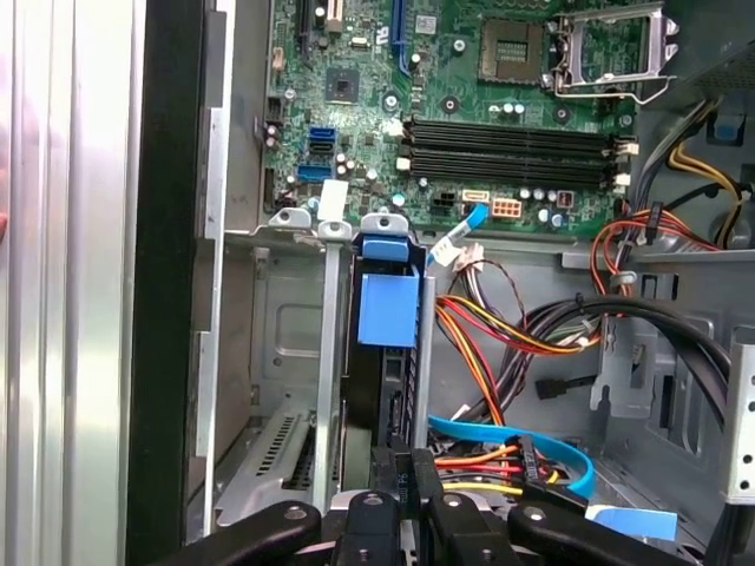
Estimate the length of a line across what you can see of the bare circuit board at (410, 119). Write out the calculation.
True span ≈ 24.2 cm
Edge pixels: (266, 119), (634, 119)
Span in pixels = 634 - 266 = 368 px
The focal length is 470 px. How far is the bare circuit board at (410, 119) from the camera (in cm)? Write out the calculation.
Distance = focal length * true span / span in pixels = 470 * 24.2 / 368 = 30.9 cm
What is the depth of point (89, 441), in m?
0.33
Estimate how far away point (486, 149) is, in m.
0.30
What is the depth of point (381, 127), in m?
0.31
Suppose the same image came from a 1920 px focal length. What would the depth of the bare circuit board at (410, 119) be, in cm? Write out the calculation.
Distance = focal length * true span / span in pixels = 1920 * 24.2 / 368 = 126.3 cm
